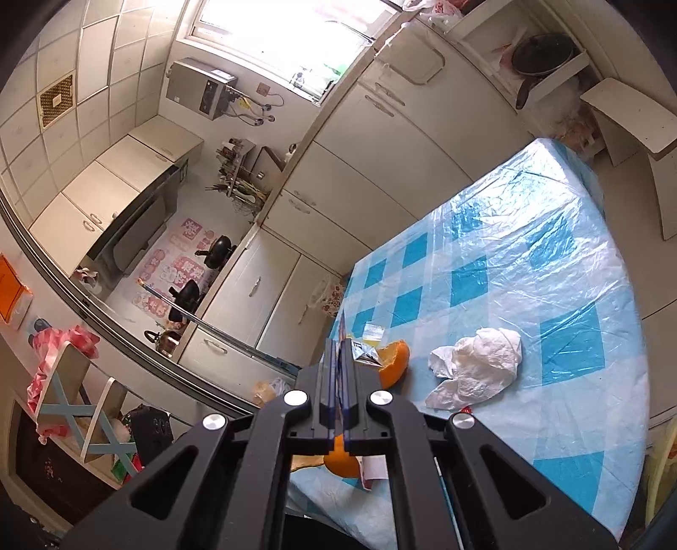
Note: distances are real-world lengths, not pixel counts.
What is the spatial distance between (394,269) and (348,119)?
2.703ft

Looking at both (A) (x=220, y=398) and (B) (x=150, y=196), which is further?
(B) (x=150, y=196)

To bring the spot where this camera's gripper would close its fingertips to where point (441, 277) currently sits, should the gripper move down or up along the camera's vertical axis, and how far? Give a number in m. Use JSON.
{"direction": "up", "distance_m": 0.044}

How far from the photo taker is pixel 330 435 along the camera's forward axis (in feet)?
0.22

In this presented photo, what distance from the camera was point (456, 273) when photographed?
0.997 ft

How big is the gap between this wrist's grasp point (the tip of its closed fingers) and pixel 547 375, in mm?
157

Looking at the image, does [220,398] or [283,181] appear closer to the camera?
[220,398]

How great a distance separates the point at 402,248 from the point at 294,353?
1122 mm

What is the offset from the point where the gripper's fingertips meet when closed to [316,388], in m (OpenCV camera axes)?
(-0.009, 0.001, -0.041)

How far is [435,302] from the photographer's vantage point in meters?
0.31

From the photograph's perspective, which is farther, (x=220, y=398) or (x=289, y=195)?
(x=289, y=195)

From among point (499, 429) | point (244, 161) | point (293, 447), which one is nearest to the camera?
point (293, 447)

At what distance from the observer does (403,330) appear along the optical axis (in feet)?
1.11

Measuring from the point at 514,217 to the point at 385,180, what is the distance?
96.6cm

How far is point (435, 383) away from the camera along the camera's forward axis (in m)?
0.24

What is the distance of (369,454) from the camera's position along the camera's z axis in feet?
0.22

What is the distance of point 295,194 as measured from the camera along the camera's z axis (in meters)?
1.35

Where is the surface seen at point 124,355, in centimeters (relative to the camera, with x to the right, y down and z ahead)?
(-60.9, 20.5, 52.9)

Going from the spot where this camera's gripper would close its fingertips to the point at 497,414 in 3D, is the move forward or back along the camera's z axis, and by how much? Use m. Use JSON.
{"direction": "forward", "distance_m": 0.029}

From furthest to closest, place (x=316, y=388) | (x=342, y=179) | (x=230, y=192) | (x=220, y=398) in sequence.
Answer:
(x=230, y=192), (x=342, y=179), (x=220, y=398), (x=316, y=388)

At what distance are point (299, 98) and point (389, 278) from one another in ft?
4.97

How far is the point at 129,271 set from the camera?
1.44 m

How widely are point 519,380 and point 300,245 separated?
159.1cm

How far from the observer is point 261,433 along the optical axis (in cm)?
6.2

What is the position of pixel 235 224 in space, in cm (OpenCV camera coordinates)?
(-89.4, -51.2, 208.6)

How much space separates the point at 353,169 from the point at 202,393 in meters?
1.09

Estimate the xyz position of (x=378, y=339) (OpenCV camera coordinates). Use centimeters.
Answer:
(5.9, 8.3, 37.9)
